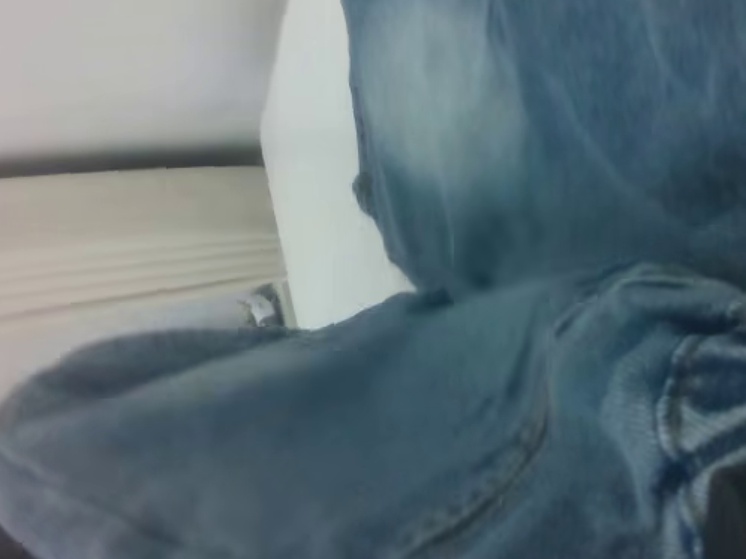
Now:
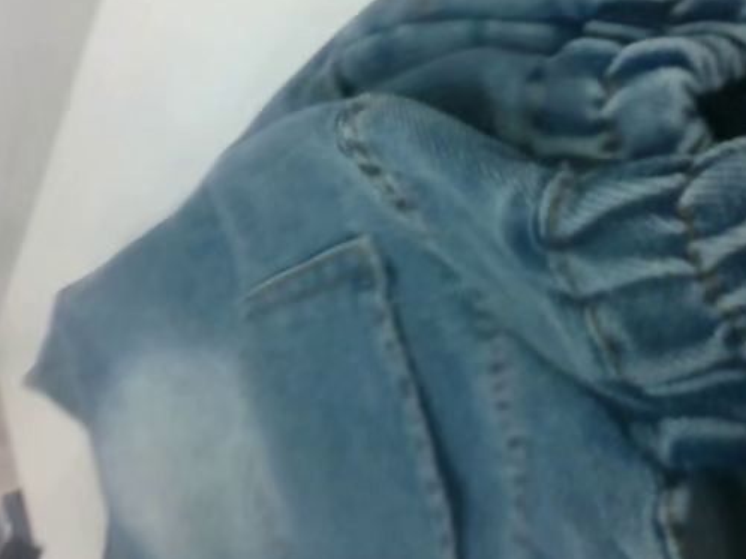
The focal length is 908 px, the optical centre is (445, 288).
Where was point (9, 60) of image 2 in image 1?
out of view
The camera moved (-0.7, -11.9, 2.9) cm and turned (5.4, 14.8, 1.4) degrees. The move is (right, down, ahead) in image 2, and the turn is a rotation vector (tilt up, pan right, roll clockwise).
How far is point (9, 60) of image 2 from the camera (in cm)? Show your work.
In image 1: out of view, so can't triangulate
Estimated depth ≈ 50.4 cm
